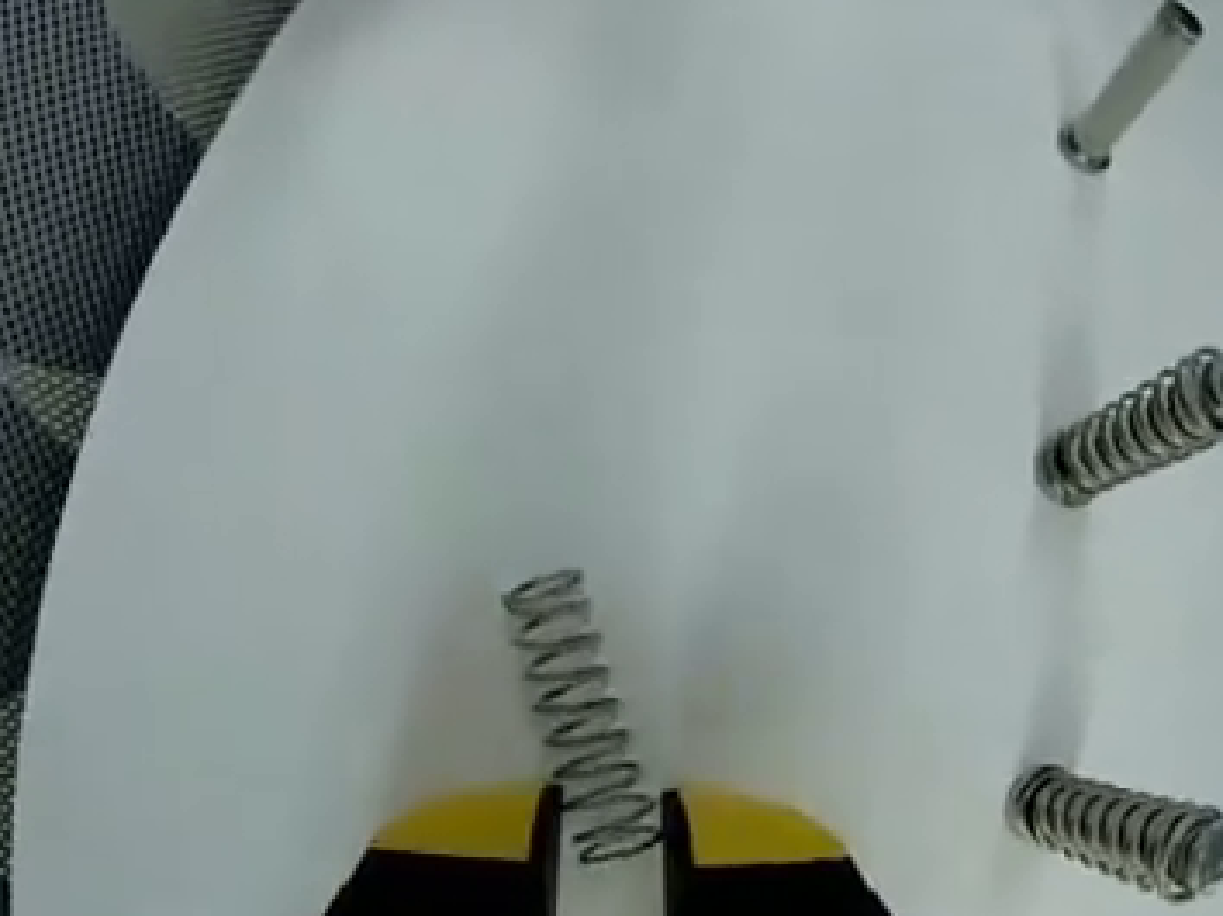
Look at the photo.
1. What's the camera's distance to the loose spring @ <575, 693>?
0.132 metres
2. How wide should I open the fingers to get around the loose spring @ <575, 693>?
0.016 metres
